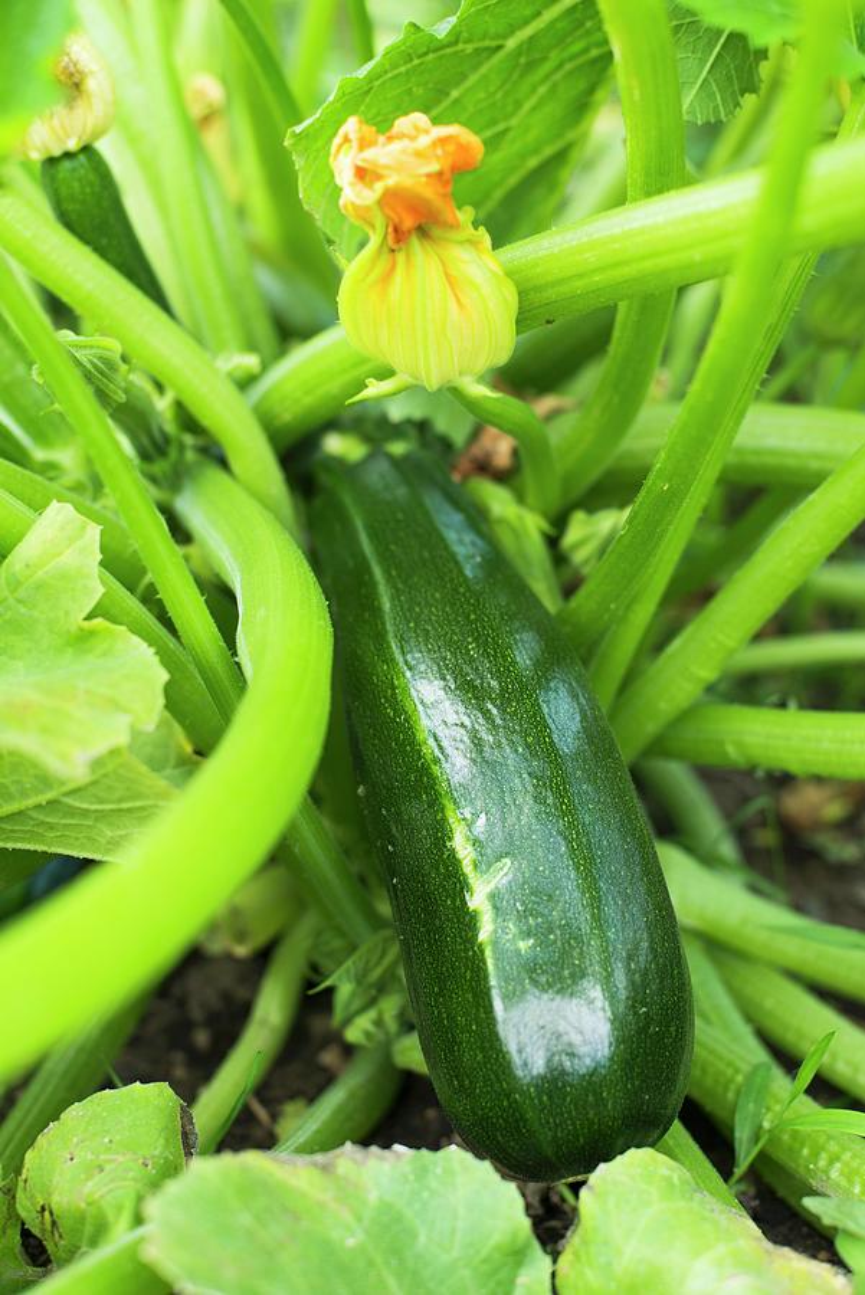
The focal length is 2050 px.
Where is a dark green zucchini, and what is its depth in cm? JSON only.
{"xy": [504, 833], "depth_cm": 55.0}
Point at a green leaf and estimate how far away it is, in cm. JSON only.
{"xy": [101, 1166], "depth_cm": 51.2}
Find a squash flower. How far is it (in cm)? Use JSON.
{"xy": [418, 256], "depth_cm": 53.2}
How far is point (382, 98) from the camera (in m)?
0.591
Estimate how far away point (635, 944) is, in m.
0.539
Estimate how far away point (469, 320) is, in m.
0.540
